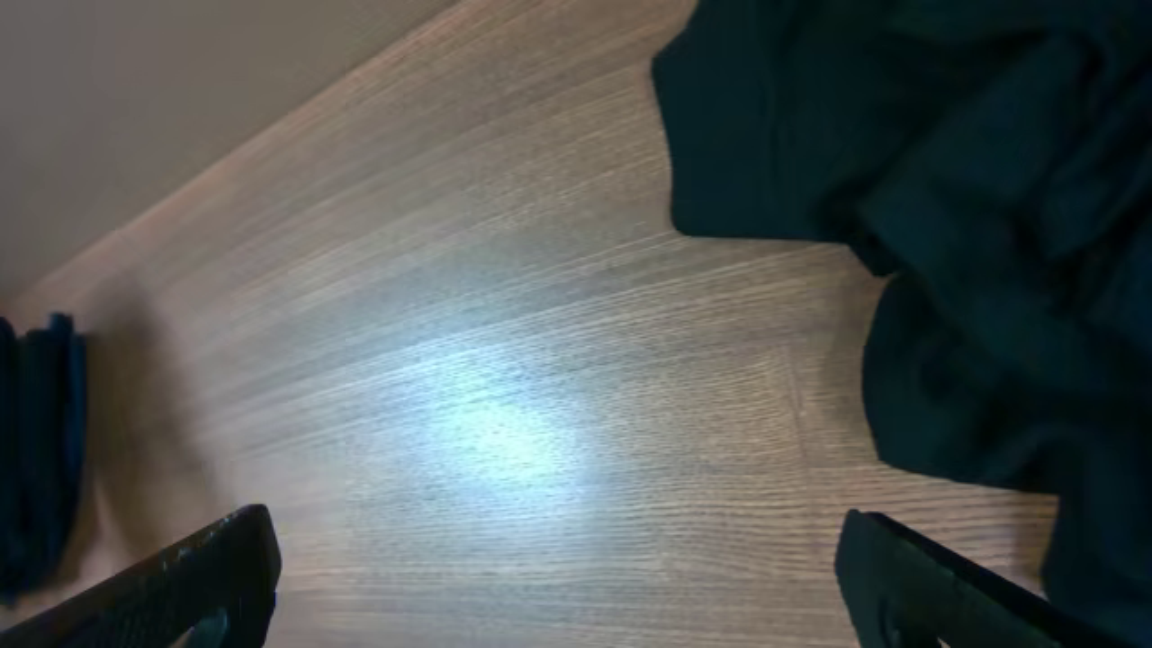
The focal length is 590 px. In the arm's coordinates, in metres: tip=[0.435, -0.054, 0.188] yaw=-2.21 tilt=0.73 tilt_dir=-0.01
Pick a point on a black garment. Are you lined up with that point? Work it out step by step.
Black garment: at (913, 128)
Going straight down, the gripper lands at: (773, 454)
Offset right in the image ≈ 0.062 m
Offset up in the image ≈ 0.122 m
Image right, in the arm's axes = (cos(yaw), sin(yaw)) = (cos(-2.21), sin(-2.21)) = (-0.597, -0.803)
Image up, in the arm's axes = (-sin(yaw), cos(yaw)) = (0.803, -0.597)
Move = offset right × image right + offset up × image up = 0.062 × (-0.597, -0.803) + 0.122 × (0.803, -0.597) = (0.061, -0.123) m
Target = tip + move = (0.435, -0.054) + (0.061, -0.123) = (0.496, -0.177) m
Length of the move = √(0.061² + (-0.123)²) = 0.137 m
Lined up (within 0.02 m)? 0.137 ≥ 0.02, so no
